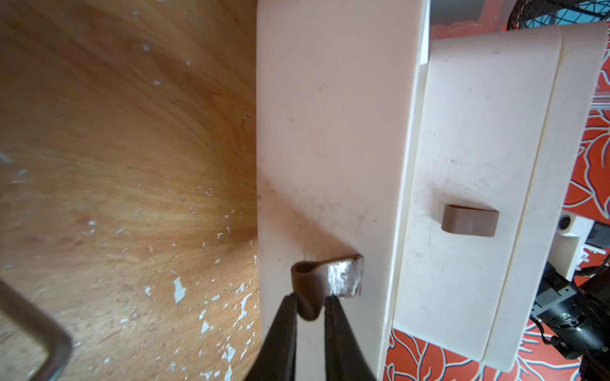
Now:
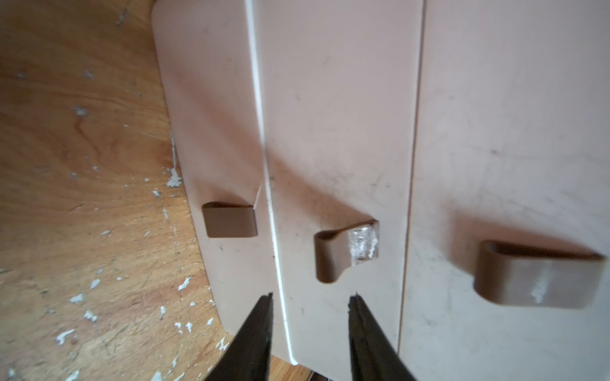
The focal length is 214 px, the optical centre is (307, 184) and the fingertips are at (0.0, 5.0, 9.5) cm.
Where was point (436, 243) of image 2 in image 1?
[424, 206]
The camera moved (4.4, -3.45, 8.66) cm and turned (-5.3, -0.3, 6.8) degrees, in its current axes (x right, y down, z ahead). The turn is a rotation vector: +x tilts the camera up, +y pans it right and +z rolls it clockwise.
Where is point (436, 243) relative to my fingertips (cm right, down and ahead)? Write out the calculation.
Same point in image 1: (424, 206)
Lens distortion: small
With the camera's turn undone = (424, 206) rotated by (5.3, 0.3, -6.8) degrees = (426, 172)
Disparity in y = 172 - 243 = -71 px
Pixels from centre = 172 - 184 = -12 px
Depth = (focal length * move down - pixels from centre * move ahead) / disparity = (214 * (-3.45) - (-12) * 8.66) / (-71) = (-738.3 - (-103.92)) / (-71) = -634.38 / (-71) = 8.9 cm
Right of the camera: about 5.4 cm
Down from the camera: about 2.3 cm
From the fingertips = (right, down, depth) - fingertips = (5.4, 2.3, 8.9) - (0.0, 5.0, 9.5) = (5.4, -2.7, -0.6) cm
Between the fingers? no
